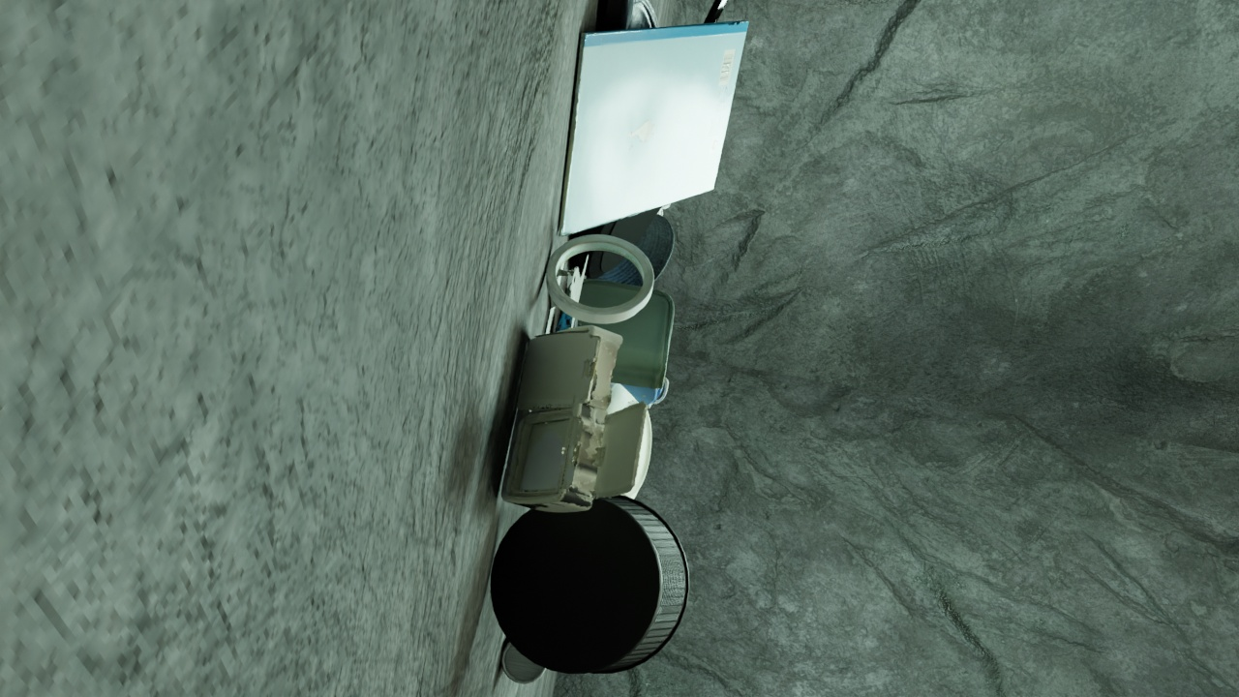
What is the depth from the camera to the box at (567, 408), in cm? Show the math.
Edges: (588, 326), (554, 513)
Real size across the view: about 14.2 cm
Size in pixels = sqrt((588 - 554)^2 + (513 - 326)^2) = 190 px
Focal length: about 890 px
Distance from the camera = focal length * real size / size in pixels = 890 * 14.2 / 190 = 66.5 cm
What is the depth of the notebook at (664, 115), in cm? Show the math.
Edges: (651, 28), (651, 210)
Real size across the view: about 17.3 cm
Size in pixels = 210 - 28 = 182 px
Distance from the camera = focal length * real size / size in pixels = 890 * 17.3 / 182 = 84.6 cm
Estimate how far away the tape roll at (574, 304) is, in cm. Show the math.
Edges: (545, 280), (654, 280)
Real size across the view: about 9.4 cm
Size in pixels = 654 - 545 = 109 px
Distance from the camera = focal length * real size / size in pixels = 890 * 9.4 / 109 = 76.8 cm
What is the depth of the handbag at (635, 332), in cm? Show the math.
Edges: (626, 285), (626, 385)
Real size across the view: about 11.0 cm
Size in pixels = 385 - 285 = 100 px
Distance from the camera = focal length * real size / size in pixels = 890 * 11.0 / 100 = 97.9 cm
